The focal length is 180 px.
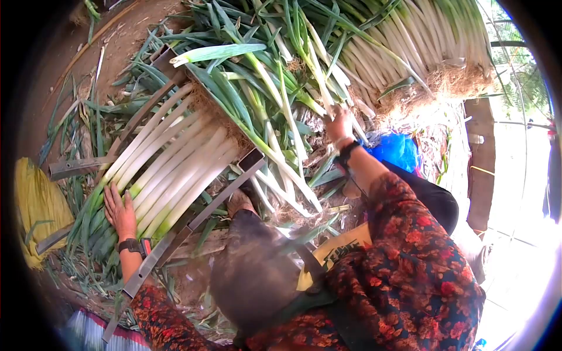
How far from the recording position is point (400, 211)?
0.251 metres

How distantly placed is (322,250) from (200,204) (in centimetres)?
42.0

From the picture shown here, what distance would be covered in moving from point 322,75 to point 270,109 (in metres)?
0.209

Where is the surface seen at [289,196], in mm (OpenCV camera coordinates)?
(5, 56, 631)

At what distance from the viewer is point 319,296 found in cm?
21.9

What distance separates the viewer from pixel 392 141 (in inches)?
25.97

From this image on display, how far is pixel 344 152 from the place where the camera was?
438mm

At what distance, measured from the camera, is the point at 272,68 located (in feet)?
1.635

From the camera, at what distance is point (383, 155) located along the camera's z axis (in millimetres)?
635

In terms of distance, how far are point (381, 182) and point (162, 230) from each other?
52.2cm

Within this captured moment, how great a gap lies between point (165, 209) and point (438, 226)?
1.778 ft

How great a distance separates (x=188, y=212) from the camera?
1.807ft

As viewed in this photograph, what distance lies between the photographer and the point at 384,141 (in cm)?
66.8

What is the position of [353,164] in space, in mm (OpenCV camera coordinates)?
(161, -38, 421)

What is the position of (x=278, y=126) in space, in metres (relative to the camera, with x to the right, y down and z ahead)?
(-0.032, -0.178, 0.579)

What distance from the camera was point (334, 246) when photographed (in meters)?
0.432

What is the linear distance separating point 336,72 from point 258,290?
0.643m
